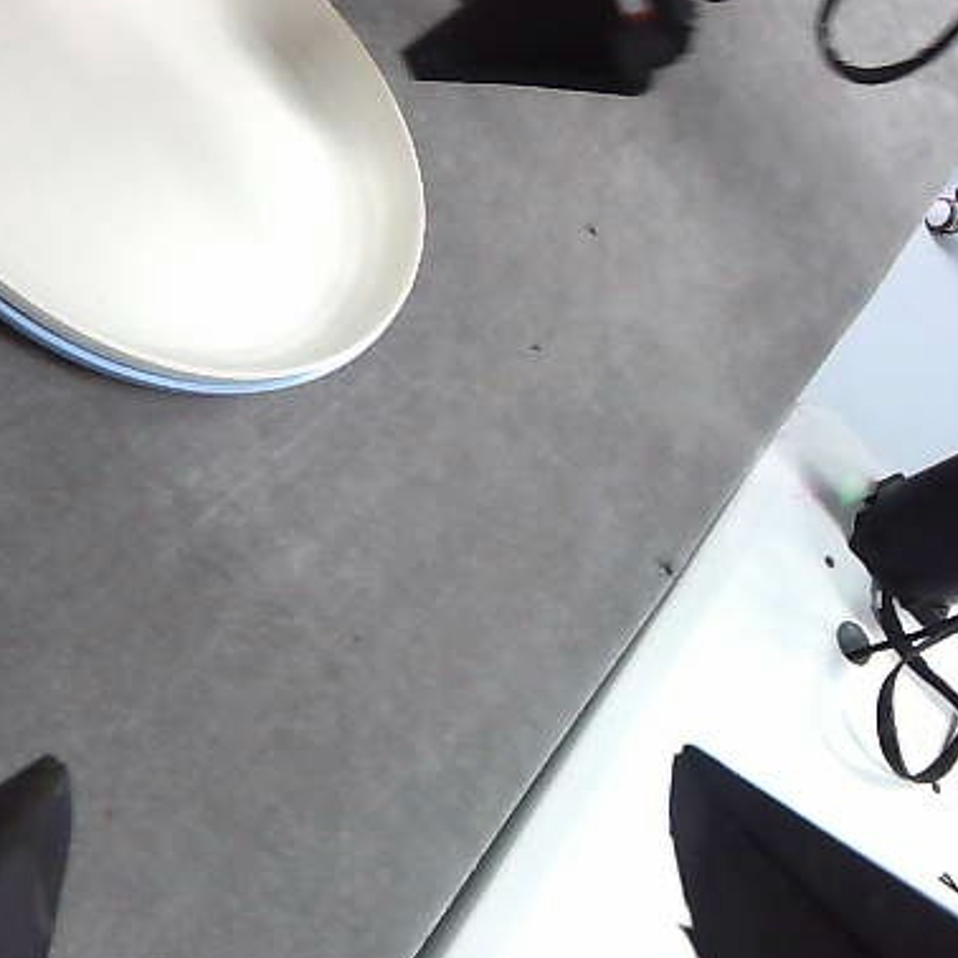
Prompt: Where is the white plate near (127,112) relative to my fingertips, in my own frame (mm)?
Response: left by 90 mm, up by 59 mm, forward by 336 mm

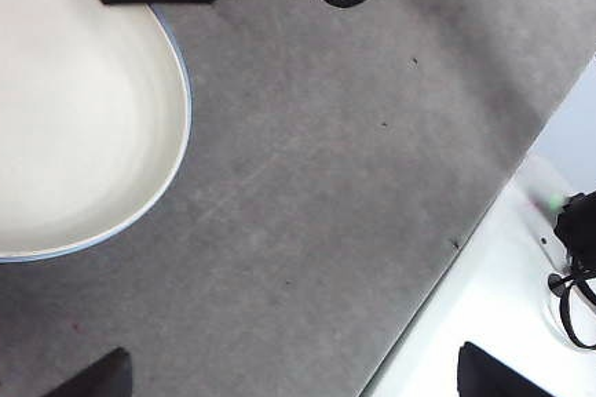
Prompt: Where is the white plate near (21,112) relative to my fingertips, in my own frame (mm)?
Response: left by 138 mm, up by 9 mm, forward by 205 mm

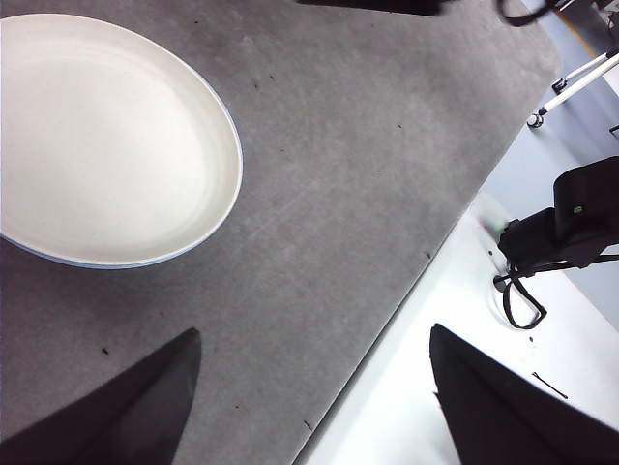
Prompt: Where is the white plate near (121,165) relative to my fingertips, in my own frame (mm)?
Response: left by 148 mm, up by 3 mm, forward by 224 mm

